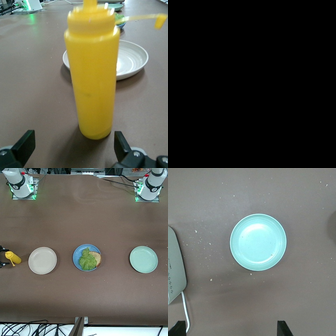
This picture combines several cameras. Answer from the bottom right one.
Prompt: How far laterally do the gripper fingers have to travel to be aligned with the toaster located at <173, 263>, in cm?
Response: 20.0 cm to the left.

